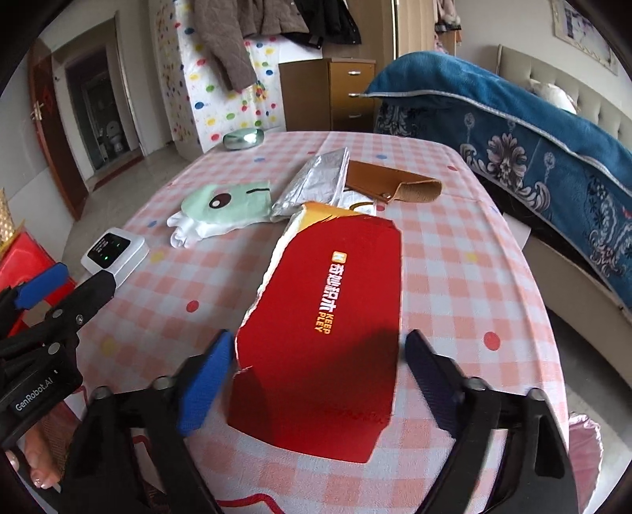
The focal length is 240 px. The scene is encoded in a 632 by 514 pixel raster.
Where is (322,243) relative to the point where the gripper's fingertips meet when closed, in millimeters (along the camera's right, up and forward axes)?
(1, 52, 15)

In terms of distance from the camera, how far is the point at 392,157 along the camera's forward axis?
28.3cm

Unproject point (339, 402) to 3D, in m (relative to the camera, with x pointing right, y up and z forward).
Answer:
(0.009, -0.056, 0.093)

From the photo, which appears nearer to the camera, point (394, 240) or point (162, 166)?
point (394, 240)

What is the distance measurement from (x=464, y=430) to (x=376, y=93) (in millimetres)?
540

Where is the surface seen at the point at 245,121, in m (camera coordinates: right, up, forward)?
(-0.451, 0.898, 1.242)

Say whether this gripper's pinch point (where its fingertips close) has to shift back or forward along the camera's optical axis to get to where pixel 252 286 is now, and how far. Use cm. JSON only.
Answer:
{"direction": "forward", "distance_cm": 2.1}

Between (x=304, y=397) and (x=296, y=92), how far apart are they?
1.595 m

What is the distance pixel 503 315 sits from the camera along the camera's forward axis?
122mm

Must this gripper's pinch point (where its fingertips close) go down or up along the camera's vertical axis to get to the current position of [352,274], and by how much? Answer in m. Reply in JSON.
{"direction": "up", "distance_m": 0.034}

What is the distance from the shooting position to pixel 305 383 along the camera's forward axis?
9.8 cm

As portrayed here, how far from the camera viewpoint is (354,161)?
24.0cm

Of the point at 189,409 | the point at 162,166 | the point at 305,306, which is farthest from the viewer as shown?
the point at 162,166

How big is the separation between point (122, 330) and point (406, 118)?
613 mm

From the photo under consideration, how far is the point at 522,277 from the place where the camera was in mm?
143

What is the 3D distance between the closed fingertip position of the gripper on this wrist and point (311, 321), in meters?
0.019

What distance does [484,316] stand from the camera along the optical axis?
4.87 inches

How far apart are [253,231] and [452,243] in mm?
157

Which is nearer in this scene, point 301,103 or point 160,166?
point 301,103

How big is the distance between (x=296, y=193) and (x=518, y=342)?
198 mm

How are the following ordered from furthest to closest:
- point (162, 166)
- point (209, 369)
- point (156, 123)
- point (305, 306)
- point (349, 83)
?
point (156, 123)
point (162, 166)
point (349, 83)
point (305, 306)
point (209, 369)

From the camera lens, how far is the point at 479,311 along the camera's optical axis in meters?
0.126

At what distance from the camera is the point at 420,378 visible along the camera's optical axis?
3.60 inches

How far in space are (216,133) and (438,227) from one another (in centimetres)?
142.8

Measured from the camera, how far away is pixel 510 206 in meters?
0.394

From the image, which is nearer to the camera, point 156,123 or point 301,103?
point 301,103

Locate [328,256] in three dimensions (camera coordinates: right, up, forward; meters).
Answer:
(0.006, 0.008, 0.138)
